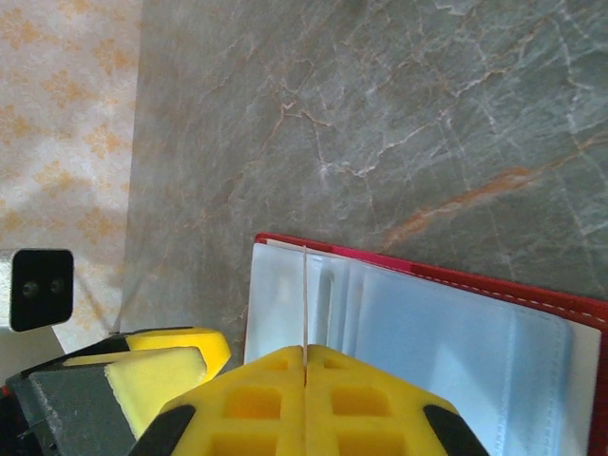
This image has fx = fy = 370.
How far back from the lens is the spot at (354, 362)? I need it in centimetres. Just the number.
8.0

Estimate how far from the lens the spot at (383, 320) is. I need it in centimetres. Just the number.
12.1

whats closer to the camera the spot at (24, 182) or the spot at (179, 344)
spot at (179, 344)

